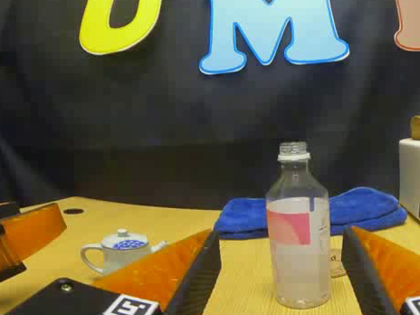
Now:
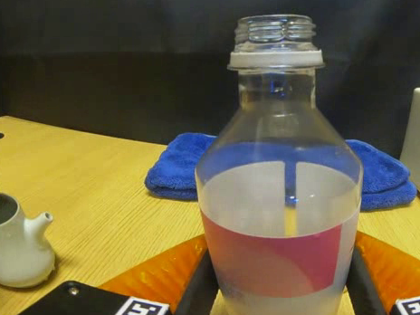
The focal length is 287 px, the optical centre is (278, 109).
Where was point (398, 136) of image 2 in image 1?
[395, 174]
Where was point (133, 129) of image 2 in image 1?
[190, 201]
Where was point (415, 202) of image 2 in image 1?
[407, 220]
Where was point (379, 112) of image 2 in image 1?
[378, 162]
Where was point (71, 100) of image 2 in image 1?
[138, 180]
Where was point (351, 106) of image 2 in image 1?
[354, 164]
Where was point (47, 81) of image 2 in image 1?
[113, 166]
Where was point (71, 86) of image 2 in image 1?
[136, 169]
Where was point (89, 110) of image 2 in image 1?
[154, 187]
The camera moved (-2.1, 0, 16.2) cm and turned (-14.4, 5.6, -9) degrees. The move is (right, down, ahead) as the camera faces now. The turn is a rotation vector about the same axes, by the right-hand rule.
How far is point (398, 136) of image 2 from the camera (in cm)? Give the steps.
In image 1: (395, 174)
Lens distortion: too large to triangulate
Estimated depth ~ 47.0 cm
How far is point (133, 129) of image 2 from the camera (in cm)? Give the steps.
In image 1: (190, 201)
Lens distortion: too large to triangulate
Estimated depth ~ 46.6 cm
